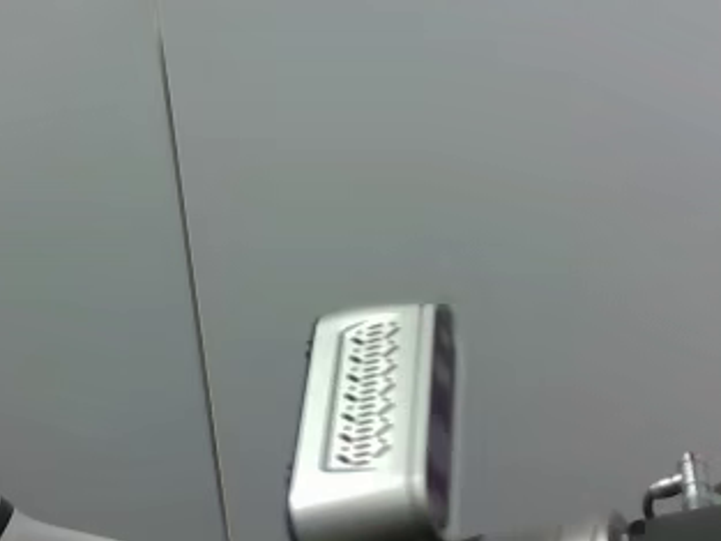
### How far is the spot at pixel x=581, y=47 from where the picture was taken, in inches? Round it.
Depth: 34 in.

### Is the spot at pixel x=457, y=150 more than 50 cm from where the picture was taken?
Yes

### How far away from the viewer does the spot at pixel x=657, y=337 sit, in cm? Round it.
It's about 88 cm away.

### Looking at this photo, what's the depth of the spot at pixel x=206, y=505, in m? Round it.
Approximately 0.83 m.

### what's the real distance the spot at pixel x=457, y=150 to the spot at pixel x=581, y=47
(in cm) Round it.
That's roughly 10 cm.

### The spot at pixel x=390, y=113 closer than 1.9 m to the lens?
Yes

